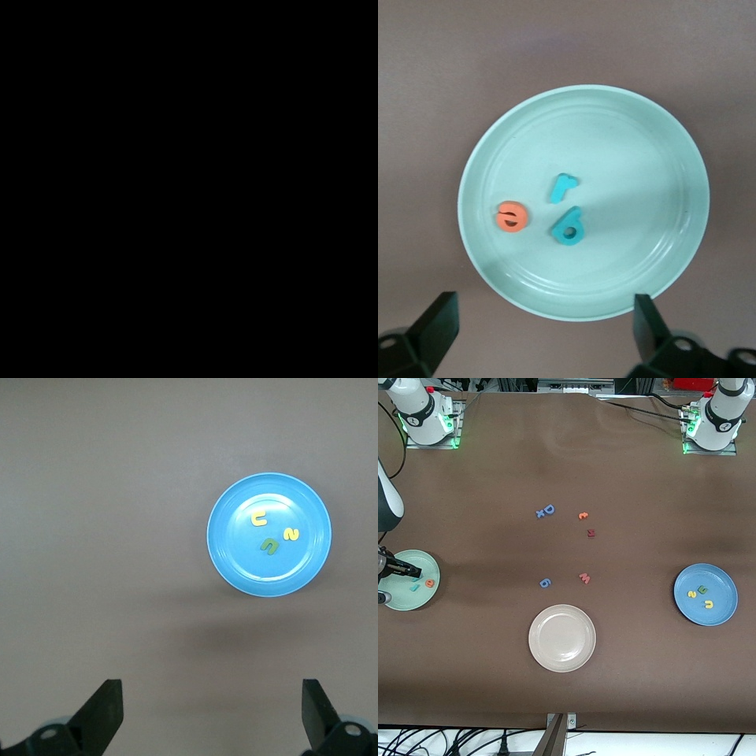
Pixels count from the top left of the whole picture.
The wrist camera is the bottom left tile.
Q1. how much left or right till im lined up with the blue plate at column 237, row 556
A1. The lateral shift required before the jaws line up with the blue plate at column 237, row 556 is 1.8 cm right.

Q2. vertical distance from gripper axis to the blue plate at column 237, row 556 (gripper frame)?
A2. In the eye-in-hand camera, the up/down gap between the gripper's aim and the blue plate at column 237, row 556 is 5.5 cm up.

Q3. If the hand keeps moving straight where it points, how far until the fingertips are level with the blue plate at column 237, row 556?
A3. The approach-axis offset between the TCP and the blue plate at column 237, row 556 is 35.0 cm.

